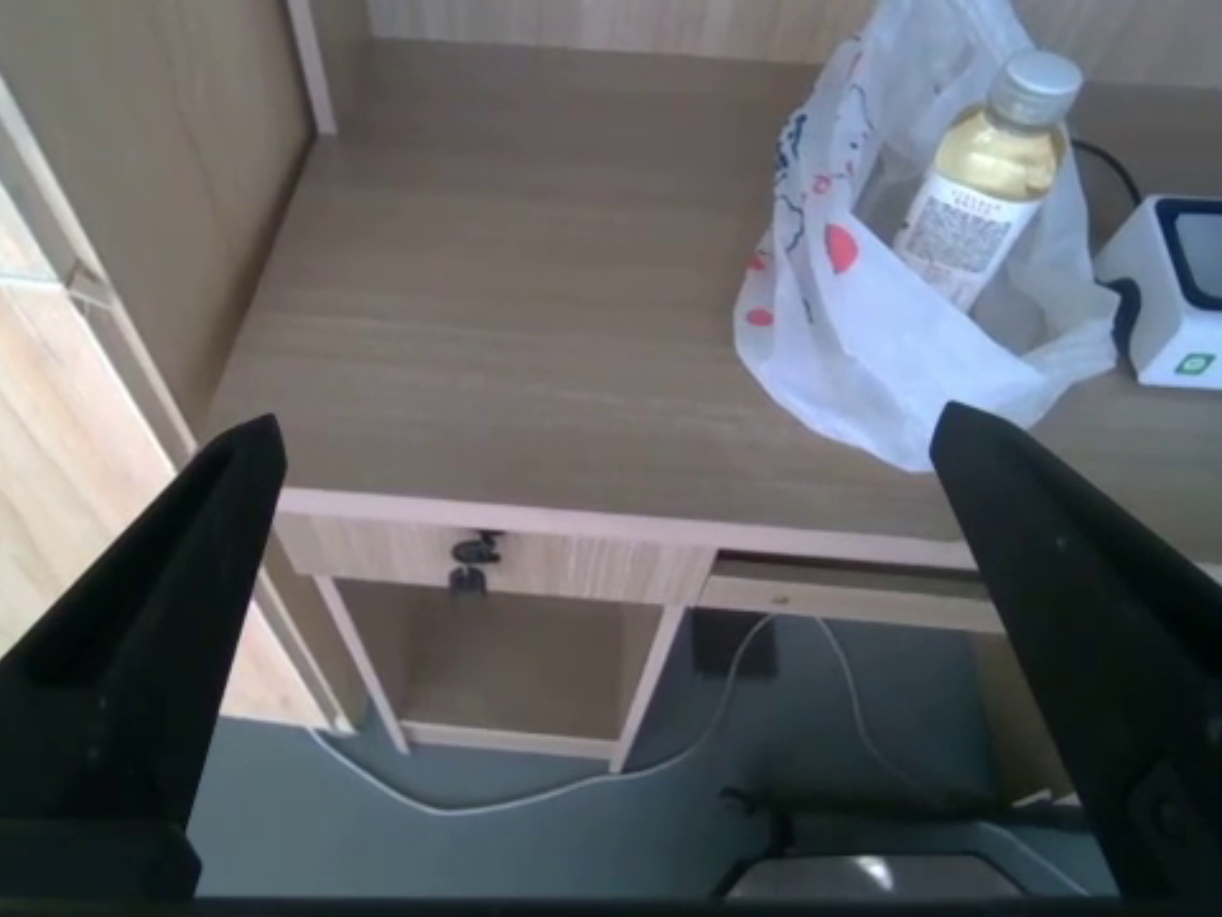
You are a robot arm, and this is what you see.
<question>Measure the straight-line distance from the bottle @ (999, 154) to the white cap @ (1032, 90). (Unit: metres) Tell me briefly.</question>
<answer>The vector from the bottle @ (999, 154) to the white cap @ (1032, 90) has a length of 0.032 m.</answer>
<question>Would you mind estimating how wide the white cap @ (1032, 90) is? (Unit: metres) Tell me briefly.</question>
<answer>The breadth of the white cap @ (1032, 90) is about 0.036 m.</answer>
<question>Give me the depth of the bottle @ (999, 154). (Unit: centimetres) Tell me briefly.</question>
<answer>From the lens, the bottle @ (999, 154) is about 42.2 cm away.</answer>
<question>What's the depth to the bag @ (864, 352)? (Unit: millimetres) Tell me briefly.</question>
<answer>In this image, the depth of the bag @ (864, 352) is roughly 450 mm.</answer>
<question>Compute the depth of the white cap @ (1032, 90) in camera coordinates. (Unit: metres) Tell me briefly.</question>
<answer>From the viewpoint of this photo, the white cap @ (1032, 90) is 0.399 m away.</answer>
